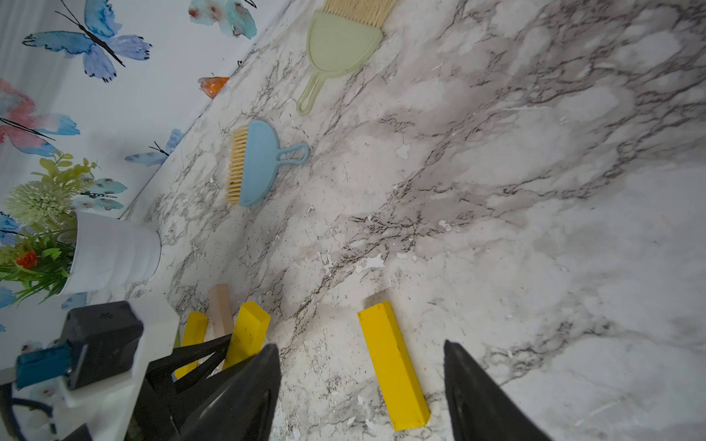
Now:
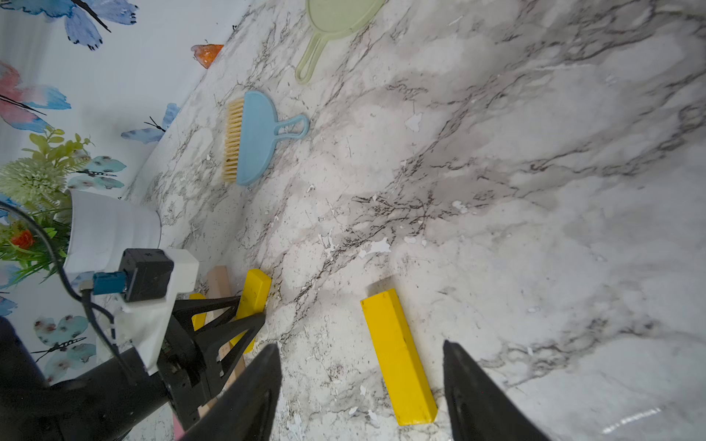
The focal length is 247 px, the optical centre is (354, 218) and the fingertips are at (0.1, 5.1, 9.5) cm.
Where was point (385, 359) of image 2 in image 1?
[381, 367]
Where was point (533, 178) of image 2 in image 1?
[506, 200]
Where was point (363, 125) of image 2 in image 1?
[358, 153]
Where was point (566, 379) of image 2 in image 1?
[541, 378]
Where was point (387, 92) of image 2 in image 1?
[379, 124]
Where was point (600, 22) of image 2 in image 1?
[553, 73]
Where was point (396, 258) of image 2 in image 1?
[390, 272]
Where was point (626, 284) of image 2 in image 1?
[586, 291]
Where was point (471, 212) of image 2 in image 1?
[455, 230]
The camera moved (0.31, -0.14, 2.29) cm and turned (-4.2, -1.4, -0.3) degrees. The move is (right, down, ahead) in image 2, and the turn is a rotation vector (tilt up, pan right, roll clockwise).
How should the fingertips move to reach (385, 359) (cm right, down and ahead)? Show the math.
In image 1: (381, 367)
Lens distortion: small, but non-square pixels can throw off triangulation
Depth by eye ≈ 19.9 cm
Right of the camera ≈ 2.5 cm
Down from the camera ≈ 10.5 cm
From the fingertips = (right, down, depth) - fingertips = (2.5, 10.5, 19.9) - (0.1, 5.1, 9.5) = (2.4, 5.4, 10.4) cm
Would the fingertips close on that exact spot? no
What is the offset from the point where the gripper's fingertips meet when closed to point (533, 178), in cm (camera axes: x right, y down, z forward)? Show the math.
In image 1: (506, 200)
Lens distortion: small
Corrected for the turn = (506, 200) rotated by (4.2, 1.4, 0.3) degrees = (516, 182)
Disparity in x = 516 - 533 = -17 px
Pixels from centre = 516 - 354 = 162 px
Depth = (focal length · move right - pixels from centre · move ahead) / disparity = (247 · 0.31 - 162 · 2.29) / (-17) = (76.57 - 370.98) / (-17) = -294.41 / (-17) = 17.3 cm
Right of the camera = (x - centre x) · depth / focal length = (533 - 354) · 17.3 / 247 = 12.5 cm
Down from the camera = (y - centre y) · depth / focal length = (178 - 218) · 17.3 / 247 = -2.8 cm
From the fingertips = (right, down, depth) - fingertips = (12.5, -2.8, 17.3) - (0.1, 5.1, 9.5) = (12.4, -7.9, 7.8) cm
Would the fingertips close on that exact spot? no
